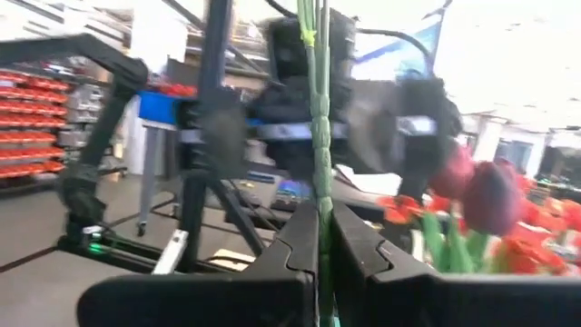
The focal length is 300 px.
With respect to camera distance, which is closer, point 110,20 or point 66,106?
point 66,106

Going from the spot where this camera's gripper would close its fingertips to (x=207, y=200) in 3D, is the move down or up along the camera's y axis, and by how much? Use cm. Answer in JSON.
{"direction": "down", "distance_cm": 4.7}

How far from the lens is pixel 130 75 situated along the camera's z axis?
621 mm

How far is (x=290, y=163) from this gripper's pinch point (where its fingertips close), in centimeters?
9.7

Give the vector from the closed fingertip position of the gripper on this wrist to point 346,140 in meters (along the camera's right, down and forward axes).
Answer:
(0.022, -0.034, 0.076)

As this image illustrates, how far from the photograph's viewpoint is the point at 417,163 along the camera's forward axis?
184 millimetres

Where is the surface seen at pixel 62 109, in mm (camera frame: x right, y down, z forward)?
(-2380, -563, 2958)

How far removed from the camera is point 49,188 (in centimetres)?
302.0

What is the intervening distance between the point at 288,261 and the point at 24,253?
105.05 inches

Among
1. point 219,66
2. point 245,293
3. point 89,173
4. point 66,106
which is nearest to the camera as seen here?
point 245,293

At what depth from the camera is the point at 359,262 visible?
0.06m

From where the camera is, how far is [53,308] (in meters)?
1.55

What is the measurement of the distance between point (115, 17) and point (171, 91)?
8.558 ft

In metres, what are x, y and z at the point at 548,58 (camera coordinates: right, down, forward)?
(3.159, -1.321, 3.617)

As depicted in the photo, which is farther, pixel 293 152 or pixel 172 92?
pixel 172 92

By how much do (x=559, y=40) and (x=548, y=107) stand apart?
2.672 feet

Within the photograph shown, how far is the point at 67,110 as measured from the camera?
3007mm

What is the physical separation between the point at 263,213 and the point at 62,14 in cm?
487.4

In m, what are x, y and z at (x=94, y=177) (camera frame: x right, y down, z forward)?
(-0.408, 0.026, 0.591)

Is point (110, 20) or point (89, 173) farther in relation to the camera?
point (110, 20)

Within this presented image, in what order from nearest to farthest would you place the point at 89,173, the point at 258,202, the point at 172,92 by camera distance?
the point at 89,173
the point at 258,202
the point at 172,92

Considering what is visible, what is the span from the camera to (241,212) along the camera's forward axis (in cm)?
52.6

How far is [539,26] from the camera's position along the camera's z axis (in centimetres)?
358.7

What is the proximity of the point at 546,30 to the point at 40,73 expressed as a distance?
561.1cm

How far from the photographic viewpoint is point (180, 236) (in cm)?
53.0

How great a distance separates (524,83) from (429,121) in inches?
182.56

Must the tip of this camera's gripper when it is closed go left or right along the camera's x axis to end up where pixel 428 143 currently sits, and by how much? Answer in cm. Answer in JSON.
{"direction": "right", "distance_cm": 7.2}
